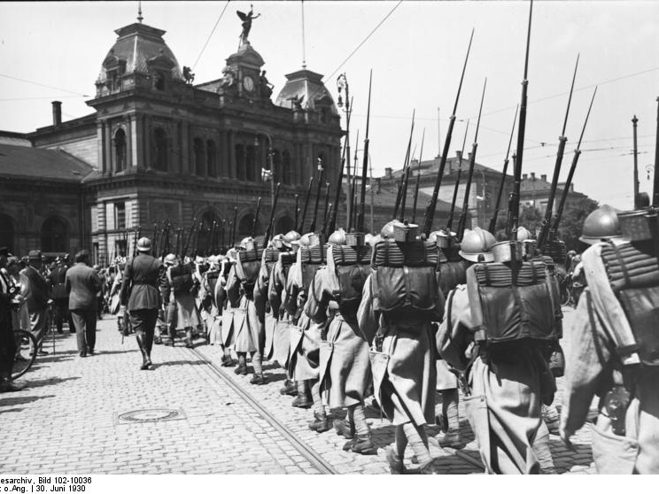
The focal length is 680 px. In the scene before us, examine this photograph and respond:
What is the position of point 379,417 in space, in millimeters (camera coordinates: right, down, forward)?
(580, 1977, 7939)

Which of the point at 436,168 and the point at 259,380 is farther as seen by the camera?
the point at 436,168

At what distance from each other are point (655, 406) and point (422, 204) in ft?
209

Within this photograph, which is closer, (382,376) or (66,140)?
(382,376)

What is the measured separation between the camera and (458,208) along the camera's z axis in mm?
64578

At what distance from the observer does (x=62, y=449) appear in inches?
263

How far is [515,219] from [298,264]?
2.98 m

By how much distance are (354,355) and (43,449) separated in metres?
3.18

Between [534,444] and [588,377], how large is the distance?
4.87 ft

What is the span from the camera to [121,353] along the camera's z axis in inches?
572

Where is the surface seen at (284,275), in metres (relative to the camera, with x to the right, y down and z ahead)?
(-0.61, 0.39, 9.28)

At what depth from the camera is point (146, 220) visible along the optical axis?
45.8 metres

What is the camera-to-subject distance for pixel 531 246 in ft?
19.4

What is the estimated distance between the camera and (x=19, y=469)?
6050 mm

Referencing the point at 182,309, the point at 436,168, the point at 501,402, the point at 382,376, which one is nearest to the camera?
the point at 501,402

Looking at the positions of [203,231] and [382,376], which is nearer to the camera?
[382,376]

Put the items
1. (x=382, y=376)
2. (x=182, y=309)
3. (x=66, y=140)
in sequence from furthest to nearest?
(x=66, y=140) → (x=182, y=309) → (x=382, y=376)

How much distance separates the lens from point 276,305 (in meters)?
9.67

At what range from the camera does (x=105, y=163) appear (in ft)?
154

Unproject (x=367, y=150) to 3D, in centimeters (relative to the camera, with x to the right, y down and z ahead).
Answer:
(53, -137, 969)

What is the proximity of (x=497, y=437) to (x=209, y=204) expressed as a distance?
47146mm

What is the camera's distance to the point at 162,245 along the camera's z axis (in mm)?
31780

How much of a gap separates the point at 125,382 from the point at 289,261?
137 inches
